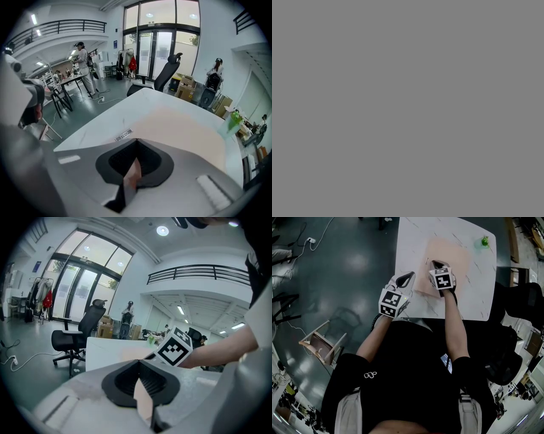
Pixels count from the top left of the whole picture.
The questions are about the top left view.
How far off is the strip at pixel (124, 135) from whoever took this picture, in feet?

about 0.6 ft

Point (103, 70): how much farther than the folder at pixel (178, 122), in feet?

about 9.5 ft

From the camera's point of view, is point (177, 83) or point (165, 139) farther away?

point (177, 83)

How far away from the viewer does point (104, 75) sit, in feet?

about 10.6 ft

